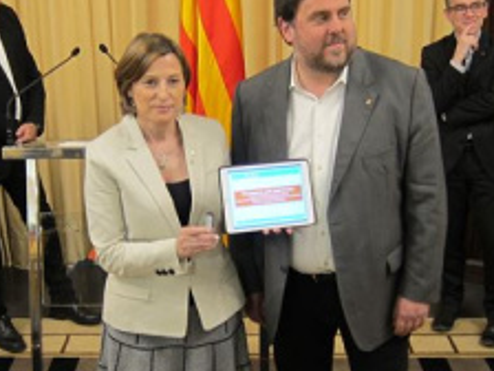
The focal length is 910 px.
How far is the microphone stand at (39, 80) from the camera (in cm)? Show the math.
Edge pixels: (75, 46), (18, 145)
Real span ~ 37.4 cm
Span in pixels = sqrt((75 - 18)**2 + (145 - 46)**2) = 114 px
Depth = focal length * real span / span in pixels = 910 * 37.4 / 114 = 298.5 cm
